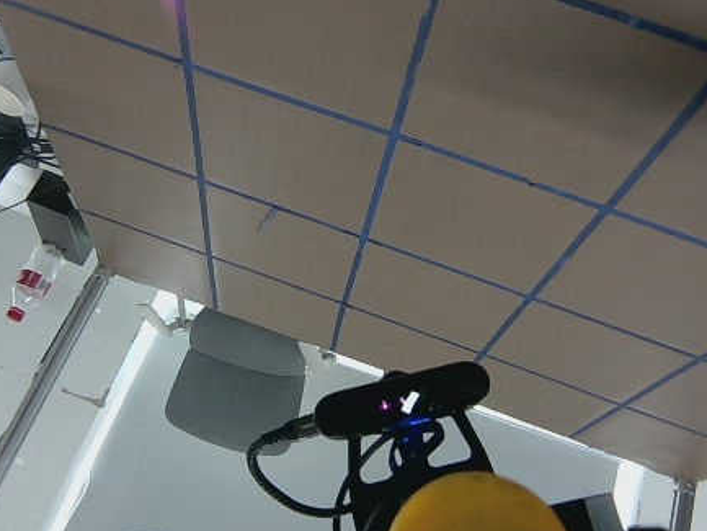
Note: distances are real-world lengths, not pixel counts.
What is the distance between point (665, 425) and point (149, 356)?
1726mm

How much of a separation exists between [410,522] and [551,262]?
77.0cm

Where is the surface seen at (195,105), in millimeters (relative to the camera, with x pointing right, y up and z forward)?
(-187, 189, 891)

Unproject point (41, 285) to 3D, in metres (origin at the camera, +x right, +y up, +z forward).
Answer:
(-0.614, -0.039, 1.475)

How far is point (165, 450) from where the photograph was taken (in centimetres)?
240.4

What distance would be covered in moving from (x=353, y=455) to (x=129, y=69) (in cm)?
64.0

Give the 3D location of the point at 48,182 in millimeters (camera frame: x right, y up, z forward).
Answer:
(-543, 148, 1335)

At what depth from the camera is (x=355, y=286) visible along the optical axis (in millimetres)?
1177

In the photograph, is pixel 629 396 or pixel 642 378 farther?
pixel 629 396

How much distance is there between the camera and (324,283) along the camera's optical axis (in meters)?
1.209

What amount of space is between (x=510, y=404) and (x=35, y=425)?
2.812 ft

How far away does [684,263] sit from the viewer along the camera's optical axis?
852 mm

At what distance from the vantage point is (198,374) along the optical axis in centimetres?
231.7

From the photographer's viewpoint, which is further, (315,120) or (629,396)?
(629,396)

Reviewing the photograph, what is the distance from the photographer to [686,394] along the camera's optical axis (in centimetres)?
113.4

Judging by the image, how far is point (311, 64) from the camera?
29.93 inches

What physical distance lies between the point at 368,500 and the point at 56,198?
115.7cm

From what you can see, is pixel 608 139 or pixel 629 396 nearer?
pixel 608 139

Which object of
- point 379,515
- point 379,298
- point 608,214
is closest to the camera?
point 379,515

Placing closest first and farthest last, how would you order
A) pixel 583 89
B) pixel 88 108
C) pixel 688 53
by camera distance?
pixel 688 53 < pixel 583 89 < pixel 88 108

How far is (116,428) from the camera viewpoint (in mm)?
2417

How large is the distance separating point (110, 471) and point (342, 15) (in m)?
2.050

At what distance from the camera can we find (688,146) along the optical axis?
0.693m
